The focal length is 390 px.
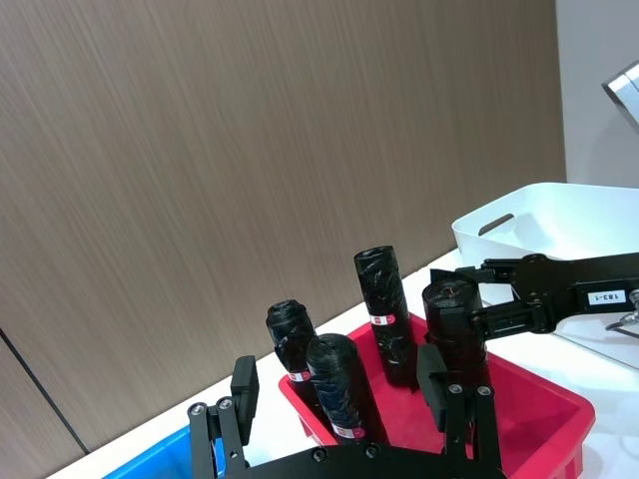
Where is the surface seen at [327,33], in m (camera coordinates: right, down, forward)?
(0.010, -0.288, 0.562)

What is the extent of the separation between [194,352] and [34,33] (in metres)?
0.431

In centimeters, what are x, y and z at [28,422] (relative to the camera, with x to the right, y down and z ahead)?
(-36.3, 23.4, 48.4)

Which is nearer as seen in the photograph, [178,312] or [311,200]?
[178,312]

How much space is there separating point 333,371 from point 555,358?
29.9 cm

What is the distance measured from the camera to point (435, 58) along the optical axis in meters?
0.653

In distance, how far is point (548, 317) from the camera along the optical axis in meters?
0.270

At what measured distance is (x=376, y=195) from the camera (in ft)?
2.138

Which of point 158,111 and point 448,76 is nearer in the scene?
point 158,111

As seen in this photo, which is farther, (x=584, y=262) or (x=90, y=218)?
(x=90, y=218)

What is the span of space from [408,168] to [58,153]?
1.651ft

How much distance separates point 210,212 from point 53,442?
0.357m

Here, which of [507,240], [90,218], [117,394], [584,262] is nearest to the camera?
[584,262]

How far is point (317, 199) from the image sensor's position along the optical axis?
0.604 meters

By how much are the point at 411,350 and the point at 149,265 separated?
348 mm

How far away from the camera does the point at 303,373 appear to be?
394mm

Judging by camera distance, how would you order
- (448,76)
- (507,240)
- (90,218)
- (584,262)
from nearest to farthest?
(584,262)
(90,218)
(507,240)
(448,76)

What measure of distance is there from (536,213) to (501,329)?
41.9 centimetres

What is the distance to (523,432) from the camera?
36.3cm

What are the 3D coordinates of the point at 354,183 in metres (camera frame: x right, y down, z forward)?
(0.054, -0.081, 0.629)

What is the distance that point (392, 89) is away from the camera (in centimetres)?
62.8

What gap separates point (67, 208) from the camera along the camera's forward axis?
46.3 centimetres

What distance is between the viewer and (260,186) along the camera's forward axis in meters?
0.561
